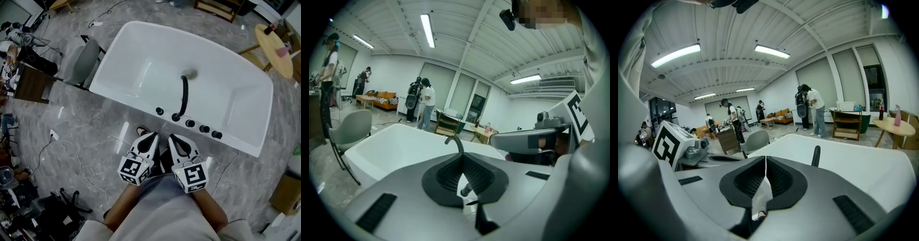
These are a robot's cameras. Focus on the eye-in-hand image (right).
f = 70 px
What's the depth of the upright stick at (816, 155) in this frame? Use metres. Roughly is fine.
0.20 metres.

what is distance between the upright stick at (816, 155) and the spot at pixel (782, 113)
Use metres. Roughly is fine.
3.88 metres.

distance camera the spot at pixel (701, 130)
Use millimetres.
3739 millimetres.

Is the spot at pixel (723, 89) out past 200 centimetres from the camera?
Yes.

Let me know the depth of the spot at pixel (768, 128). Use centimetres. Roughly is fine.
344 centimetres.

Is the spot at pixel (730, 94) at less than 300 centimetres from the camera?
No.

